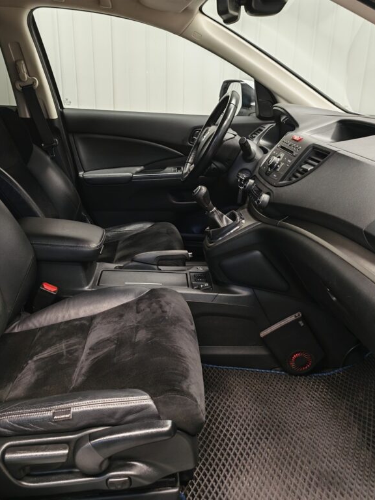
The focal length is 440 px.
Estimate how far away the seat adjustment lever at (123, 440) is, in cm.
72.8
